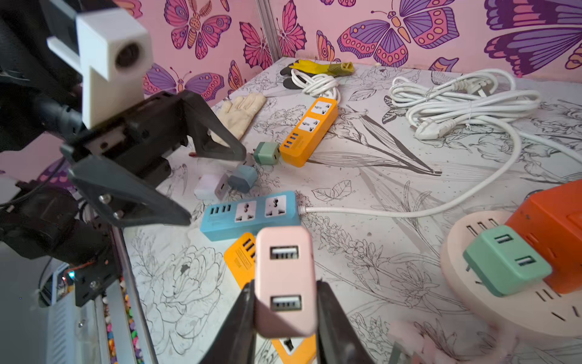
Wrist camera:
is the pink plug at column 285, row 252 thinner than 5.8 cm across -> yes
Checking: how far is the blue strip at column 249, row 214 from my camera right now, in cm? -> 31.9
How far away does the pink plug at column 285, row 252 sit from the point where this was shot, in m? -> 0.088
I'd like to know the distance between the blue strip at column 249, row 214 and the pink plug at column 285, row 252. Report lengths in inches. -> 9.4
